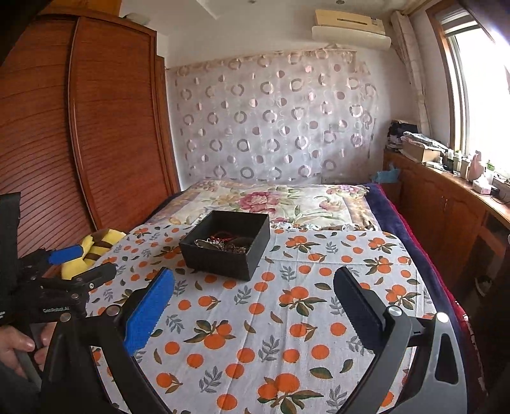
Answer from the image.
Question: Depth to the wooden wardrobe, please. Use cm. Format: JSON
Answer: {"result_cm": 71.4}

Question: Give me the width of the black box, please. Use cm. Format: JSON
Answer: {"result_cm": 14.3}

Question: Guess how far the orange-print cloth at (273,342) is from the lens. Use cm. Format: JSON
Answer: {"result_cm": 20.1}

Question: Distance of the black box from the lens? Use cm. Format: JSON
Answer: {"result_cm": 29.1}

